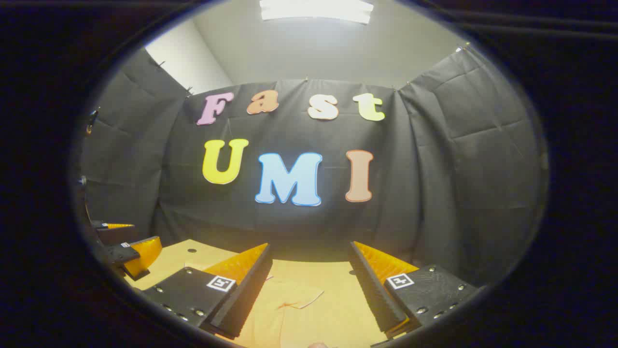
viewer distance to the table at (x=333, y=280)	51.1 centimeters
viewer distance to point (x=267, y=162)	80.4 centimeters
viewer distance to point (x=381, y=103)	86.3 centimeters
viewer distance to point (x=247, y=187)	77.6 centimeters
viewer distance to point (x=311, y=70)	176.7 centimeters
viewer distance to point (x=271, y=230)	73.0 centimeters
